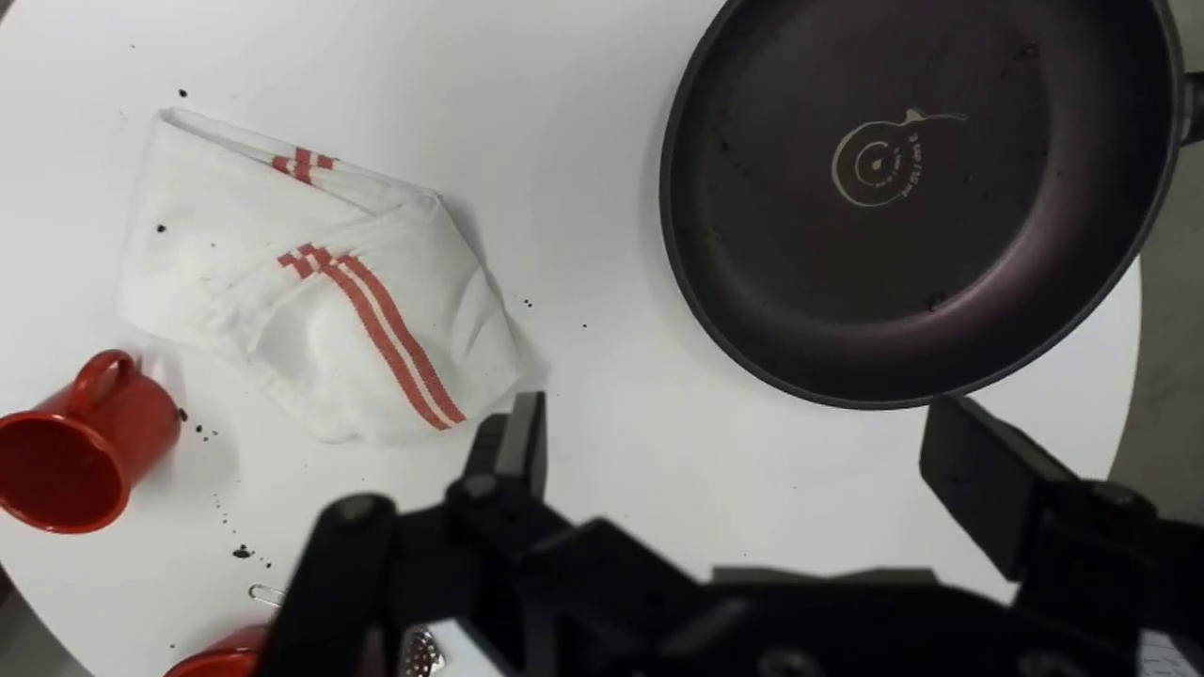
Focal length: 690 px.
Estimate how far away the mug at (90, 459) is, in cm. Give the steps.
Real size ≈ 8.3 cm
Endpoints: (50, 398), (123, 510)
Apparent size = √((123 - 50)² + (510 - 398)²) = 134 px
Depth = focal length × real size / apparent size = 690 × 8.3 / 134 = 42.7 cm
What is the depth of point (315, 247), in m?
0.429
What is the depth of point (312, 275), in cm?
43.0
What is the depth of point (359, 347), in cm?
44.7
